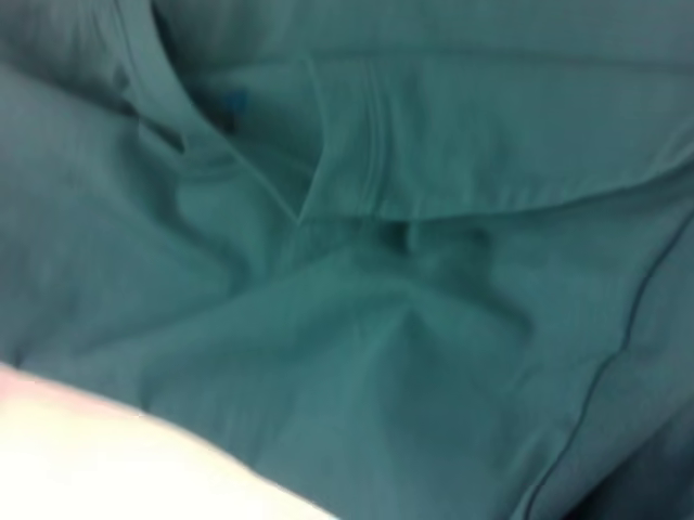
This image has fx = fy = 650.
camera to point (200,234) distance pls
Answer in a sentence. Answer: The depth is 343 mm.
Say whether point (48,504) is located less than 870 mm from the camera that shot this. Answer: yes
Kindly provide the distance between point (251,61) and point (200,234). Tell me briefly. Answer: Estimated: 93 mm.
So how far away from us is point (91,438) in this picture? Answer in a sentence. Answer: I'd estimate 368 mm.
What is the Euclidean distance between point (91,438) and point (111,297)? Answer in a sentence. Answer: I get 79 mm.
